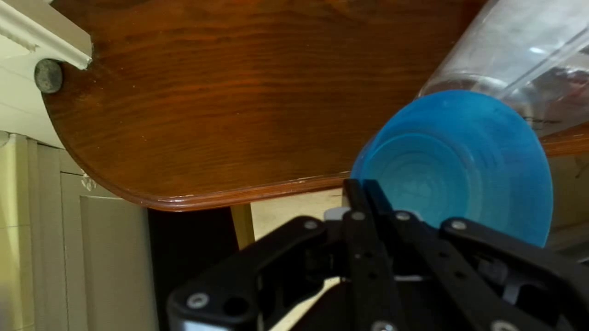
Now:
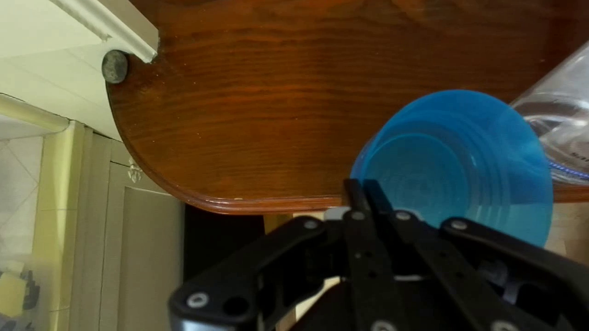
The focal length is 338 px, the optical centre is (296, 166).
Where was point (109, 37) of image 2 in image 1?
[37, 46]
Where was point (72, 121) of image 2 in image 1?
[12, 134]
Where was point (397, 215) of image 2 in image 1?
on the gripper
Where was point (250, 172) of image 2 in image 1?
[198, 169]
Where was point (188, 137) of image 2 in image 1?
[134, 141]
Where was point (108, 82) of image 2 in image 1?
[43, 92]
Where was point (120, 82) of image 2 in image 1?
[56, 92]
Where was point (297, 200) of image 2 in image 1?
[246, 190]
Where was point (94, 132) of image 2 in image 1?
[38, 143]
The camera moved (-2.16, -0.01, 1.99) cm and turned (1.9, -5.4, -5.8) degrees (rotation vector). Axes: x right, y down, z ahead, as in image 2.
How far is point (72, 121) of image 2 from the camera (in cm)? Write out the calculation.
Same point in image 1: (12, 134)
Lens distortion: small
Corrected for the turn = (12, 134) rotated by (-1.9, 5.4, 5.8) degrees = (67, 122)
Shift in x = 67 - 72 = -5 px, too small to triangulate
Depth ≈ 59.6 cm
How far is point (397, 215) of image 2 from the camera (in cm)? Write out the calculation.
Same point in image 1: it moves with the camera, so can't triangulate
Depth ≈ 12.8 cm
